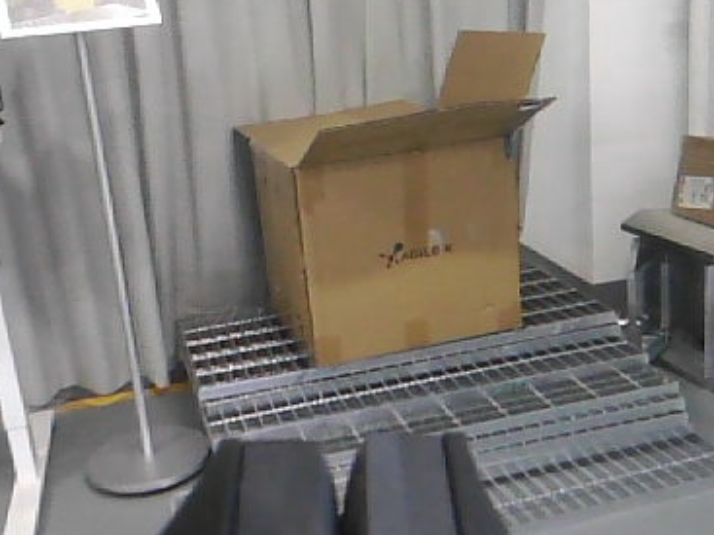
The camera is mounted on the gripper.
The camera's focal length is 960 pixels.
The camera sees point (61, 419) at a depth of 2.38 metres.
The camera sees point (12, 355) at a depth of 1.96 metres.
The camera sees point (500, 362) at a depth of 2.12 metres.
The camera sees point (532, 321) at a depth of 2.22 metres.
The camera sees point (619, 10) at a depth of 2.50 metres.
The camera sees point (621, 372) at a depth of 2.09 metres.
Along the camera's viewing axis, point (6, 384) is 1.96 metres out.
